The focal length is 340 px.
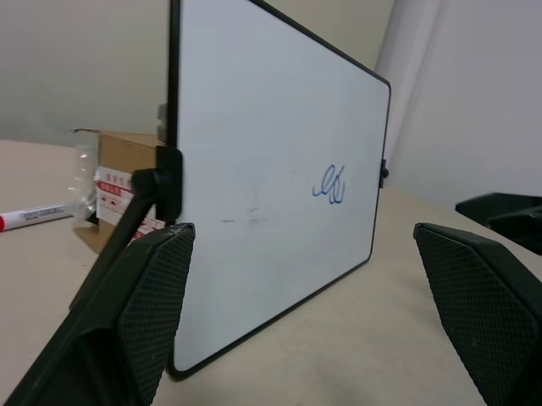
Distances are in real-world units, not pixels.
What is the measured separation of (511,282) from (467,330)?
18mm

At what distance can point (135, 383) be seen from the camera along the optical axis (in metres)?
0.064

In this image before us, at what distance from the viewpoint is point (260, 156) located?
0.201 meters

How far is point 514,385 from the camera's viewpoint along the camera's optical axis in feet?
0.205

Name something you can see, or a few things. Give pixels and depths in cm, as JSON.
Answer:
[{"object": "red-capped marker", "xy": [34, 215], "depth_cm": 32.0}, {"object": "cardboard box", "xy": [123, 181], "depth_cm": 24.2}]

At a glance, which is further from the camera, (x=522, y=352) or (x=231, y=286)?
(x=231, y=286)

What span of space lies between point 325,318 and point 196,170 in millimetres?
167

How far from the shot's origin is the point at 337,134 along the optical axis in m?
0.270

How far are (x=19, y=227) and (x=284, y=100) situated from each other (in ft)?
0.932

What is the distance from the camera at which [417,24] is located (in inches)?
33.96

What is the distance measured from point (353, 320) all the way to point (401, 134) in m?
0.830

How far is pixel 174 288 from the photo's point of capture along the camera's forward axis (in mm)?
85

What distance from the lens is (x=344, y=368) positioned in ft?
0.703

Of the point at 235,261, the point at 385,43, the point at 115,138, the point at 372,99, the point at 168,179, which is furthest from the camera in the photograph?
the point at 385,43

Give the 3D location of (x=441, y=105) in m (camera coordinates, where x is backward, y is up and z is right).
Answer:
(-0.873, 0.262, 0.450)

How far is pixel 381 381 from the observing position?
20.8cm

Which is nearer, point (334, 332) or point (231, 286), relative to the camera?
point (231, 286)

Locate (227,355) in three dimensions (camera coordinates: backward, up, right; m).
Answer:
(-0.207, -0.094, -0.027)
